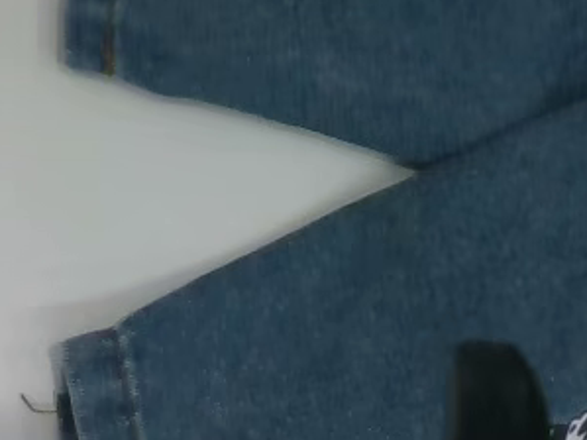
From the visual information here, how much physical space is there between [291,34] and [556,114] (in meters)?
0.09

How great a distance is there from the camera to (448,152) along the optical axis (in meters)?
0.38

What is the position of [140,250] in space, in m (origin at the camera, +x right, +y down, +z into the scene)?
(-0.045, 0.009, 0.351)

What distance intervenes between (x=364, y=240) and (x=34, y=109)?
10.6 cm

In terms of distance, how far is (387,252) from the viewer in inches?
14.53

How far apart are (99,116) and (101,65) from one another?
0.052 ft

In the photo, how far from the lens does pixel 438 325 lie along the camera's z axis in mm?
367

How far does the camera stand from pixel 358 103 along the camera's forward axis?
1.232ft

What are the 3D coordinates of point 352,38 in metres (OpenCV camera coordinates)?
(0.019, -0.058, 0.378)

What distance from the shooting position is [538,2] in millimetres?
398

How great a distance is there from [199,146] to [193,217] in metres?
0.02

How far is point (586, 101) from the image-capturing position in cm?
39.0

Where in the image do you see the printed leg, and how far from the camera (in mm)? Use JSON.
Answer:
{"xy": [448, 329], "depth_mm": 367}

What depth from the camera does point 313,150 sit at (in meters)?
0.37

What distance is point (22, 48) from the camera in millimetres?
353
